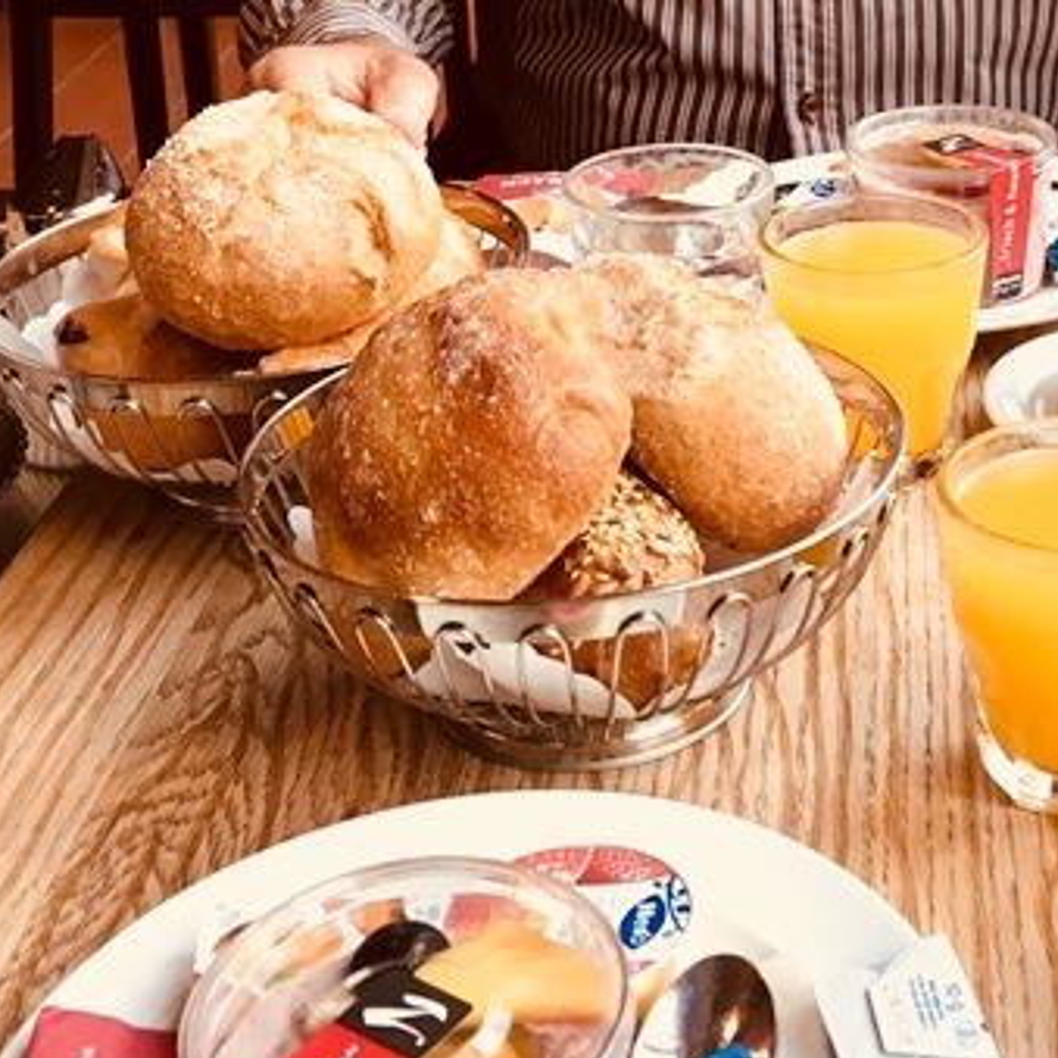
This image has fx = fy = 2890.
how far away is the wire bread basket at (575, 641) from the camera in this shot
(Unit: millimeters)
About 695 millimetres
